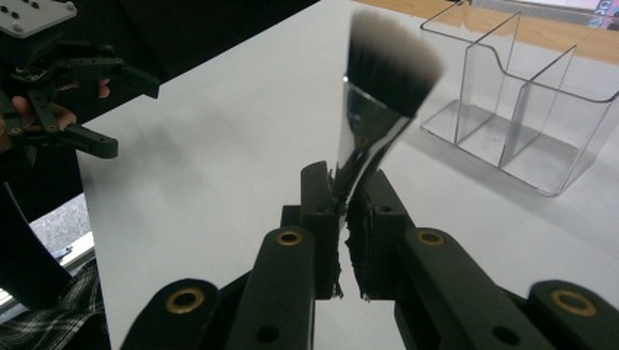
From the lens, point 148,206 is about 332 mm away.
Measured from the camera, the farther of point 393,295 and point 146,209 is point 146,209.
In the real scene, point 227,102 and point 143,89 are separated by 108 mm, point to point.
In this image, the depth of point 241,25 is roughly 1260 mm.
